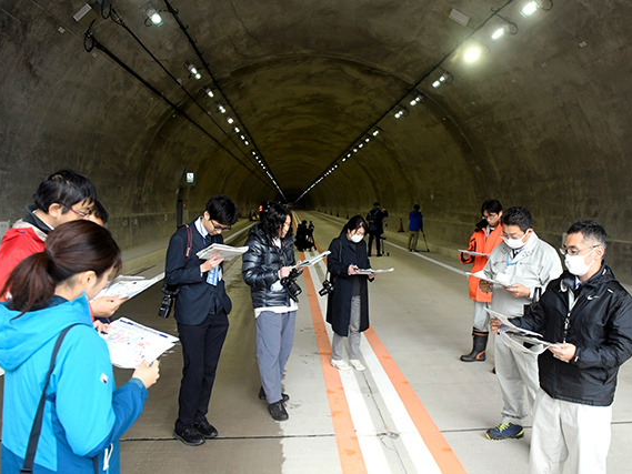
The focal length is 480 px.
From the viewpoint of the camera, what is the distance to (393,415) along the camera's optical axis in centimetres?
436

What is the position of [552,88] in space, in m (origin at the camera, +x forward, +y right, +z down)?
(10.54, 5.24, -3.30)

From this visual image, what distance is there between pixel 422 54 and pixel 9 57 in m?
9.79

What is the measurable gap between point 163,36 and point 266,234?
837 cm

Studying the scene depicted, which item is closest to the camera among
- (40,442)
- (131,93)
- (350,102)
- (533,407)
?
(40,442)

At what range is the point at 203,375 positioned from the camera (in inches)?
154

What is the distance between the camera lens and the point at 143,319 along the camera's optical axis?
7826 millimetres

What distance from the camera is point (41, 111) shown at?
30.9ft

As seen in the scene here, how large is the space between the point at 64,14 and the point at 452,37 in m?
8.32

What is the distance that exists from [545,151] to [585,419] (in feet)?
36.6

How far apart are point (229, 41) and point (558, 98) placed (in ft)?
26.8

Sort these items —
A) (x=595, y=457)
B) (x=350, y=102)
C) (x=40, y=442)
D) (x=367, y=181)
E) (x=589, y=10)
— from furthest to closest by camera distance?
1. (x=367, y=181)
2. (x=350, y=102)
3. (x=589, y=10)
4. (x=595, y=457)
5. (x=40, y=442)

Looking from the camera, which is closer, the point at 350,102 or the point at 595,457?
the point at 595,457

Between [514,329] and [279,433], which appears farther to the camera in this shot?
[279,433]

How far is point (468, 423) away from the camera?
4.24m

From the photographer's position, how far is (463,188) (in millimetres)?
18536

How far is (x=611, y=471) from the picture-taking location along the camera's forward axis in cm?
349

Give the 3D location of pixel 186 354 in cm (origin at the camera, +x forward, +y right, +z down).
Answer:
(381, -104, 94)

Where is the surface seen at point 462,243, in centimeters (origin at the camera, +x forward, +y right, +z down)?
(1929, 595, 27)

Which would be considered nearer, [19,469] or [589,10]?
[19,469]

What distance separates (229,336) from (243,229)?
81.7ft

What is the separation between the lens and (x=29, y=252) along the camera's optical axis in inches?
103

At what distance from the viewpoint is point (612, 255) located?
10.8m
